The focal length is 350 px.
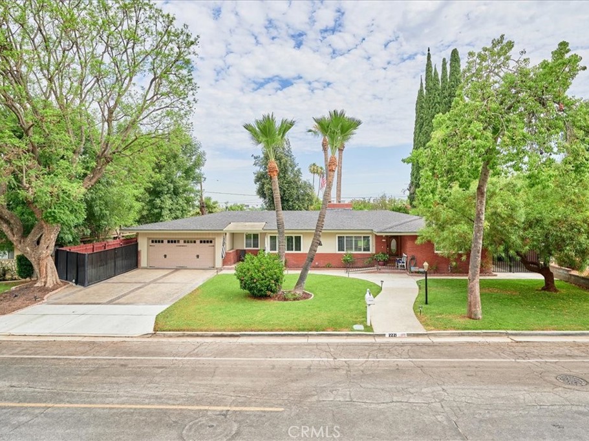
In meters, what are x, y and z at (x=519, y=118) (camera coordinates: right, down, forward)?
(7.25, -3.29, 11.37)

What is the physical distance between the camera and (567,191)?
536 inches

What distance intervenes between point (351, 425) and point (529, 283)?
677 inches

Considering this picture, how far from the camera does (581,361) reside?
904cm

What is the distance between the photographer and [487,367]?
8.67 m

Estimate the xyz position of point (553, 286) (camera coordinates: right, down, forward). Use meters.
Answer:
(12.42, 3.16, 16.90)

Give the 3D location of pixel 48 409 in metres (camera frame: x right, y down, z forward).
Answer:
(-4.77, 3.66, 6.88)

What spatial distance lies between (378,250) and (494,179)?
10565 millimetres

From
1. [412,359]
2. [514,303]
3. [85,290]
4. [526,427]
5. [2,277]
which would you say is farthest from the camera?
[2,277]

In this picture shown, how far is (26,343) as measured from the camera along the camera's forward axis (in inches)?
441

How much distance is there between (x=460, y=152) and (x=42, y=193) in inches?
669

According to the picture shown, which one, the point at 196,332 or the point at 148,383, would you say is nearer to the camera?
the point at 148,383

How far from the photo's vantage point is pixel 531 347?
33.4ft

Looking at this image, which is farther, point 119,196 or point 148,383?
point 119,196

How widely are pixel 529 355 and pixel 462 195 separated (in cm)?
821

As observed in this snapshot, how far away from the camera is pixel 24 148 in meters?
15.5

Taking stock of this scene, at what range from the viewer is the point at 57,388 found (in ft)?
25.6

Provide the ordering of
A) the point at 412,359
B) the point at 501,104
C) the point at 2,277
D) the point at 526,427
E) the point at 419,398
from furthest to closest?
the point at 2,277
the point at 501,104
the point at 412,359
the point at 419,398
the point at 526,427

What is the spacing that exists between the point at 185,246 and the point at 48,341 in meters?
14.8

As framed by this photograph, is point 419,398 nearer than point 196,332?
Yes

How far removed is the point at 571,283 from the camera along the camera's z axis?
750 inches

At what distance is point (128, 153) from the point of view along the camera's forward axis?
66.8ft

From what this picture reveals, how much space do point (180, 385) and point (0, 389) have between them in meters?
3.94
